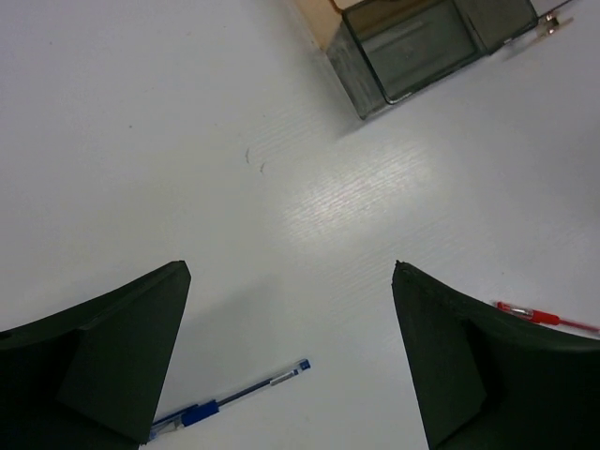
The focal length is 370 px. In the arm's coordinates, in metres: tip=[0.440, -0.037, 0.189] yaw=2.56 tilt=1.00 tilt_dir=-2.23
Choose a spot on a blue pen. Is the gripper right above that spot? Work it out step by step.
Blue pen: at (188, 416)
Spot straight below the gripper: (271, 272)
Offset right in the image ~ -0.066 m
Offset up in the image ~ -0.116 m
Image right, in the arm's axes = (cos(yaw), sin(yaw)) = (cos(2.56), sin(2.56)) = (-0.836, 0.549)
Image up, in the arm's axes = (-sin(yaw), cos(yaw)) = (-0.549, -0.836)
Move = offset right * image right + offset up * image up = -0.066 * (-0.836, 0.549) + (-0.116) * (-0.549, -0.836) = (0.119, 0.061) m
Goal = tip + move = (0.440, -0.037) + (0.119, 0.061) = (0.559, 0.024) m
Length of the move = sqrt(0.119**2 + 0.061**2) = 0.134 m
Lined up (within 0.02 m)? 0.134 >= 0.02, so no
